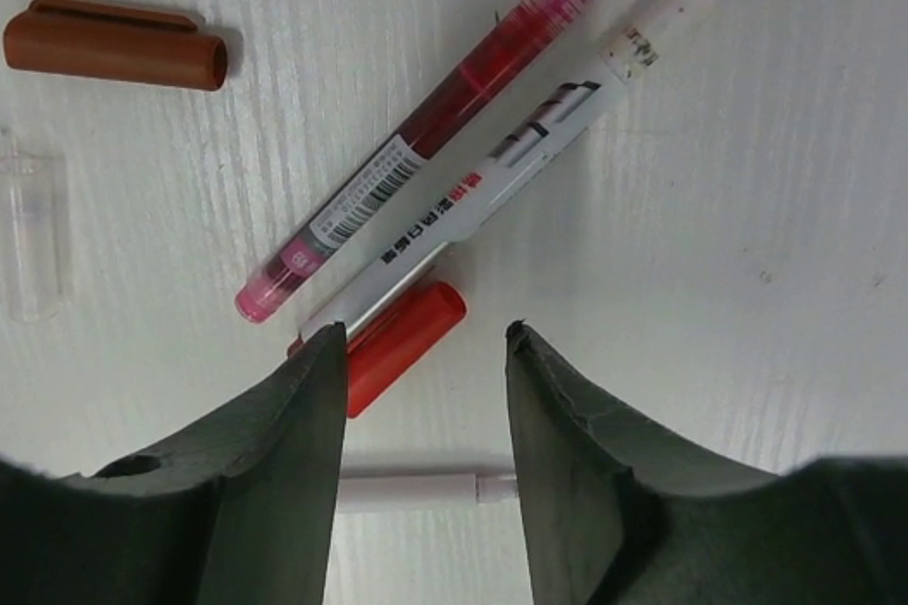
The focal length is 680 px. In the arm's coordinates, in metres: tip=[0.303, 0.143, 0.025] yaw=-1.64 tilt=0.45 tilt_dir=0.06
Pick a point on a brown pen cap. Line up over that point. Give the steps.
Brown pen cap: at (76, 38)
Where the gripper would land: (428, 316)
Offset right in the picture: about -0.069 m
Offset up in the picture: about 0.061 m
Picture right, in the arm's axes = (cos(yaw), sin(yaw)) = (cos(-1.64), sin(-1.64)) = (-0.069, -0.998)
Picture up, in the arm's axes = (-sin(yaw), cos(yaw)) = (0.998, -0.069)
Move = offset right * picture right + offset up * picture up = -0.069 * (-0.069, -0.998) + 0.061 * (0.998, -0.069) = (0.066, 0.065) m
New position = tip + move = (0.303, 0.143) + (0.066, 0.065) = (0.369, 0.208) m
Length of the move = sqrt(0.066^2 + 0.065^2) = 0.093 m
Lined up already (within 0.02 m)? 0.093 >= 0.02, so no
